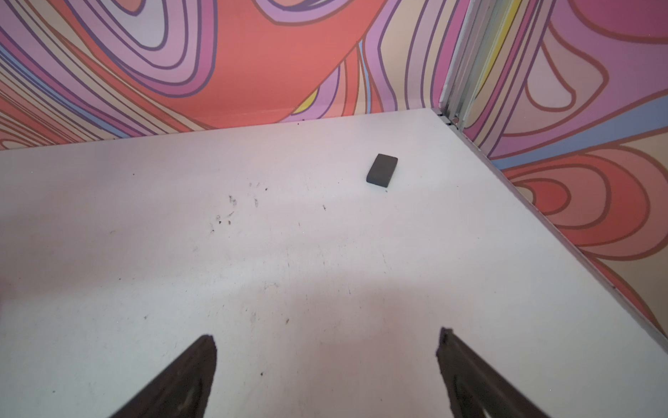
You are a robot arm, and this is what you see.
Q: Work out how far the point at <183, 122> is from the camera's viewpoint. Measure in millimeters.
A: It's roughly 379 mm from the lens.
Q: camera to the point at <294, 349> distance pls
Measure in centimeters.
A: That's 16.2 cm.
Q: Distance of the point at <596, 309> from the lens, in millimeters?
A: I'd estimate 185 mm.
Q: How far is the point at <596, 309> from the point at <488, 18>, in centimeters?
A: ~35.0 cm
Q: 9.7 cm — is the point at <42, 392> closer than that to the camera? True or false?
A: false
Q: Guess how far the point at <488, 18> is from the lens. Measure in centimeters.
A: The camera is 34.1 cm from the point at <488, 18>.
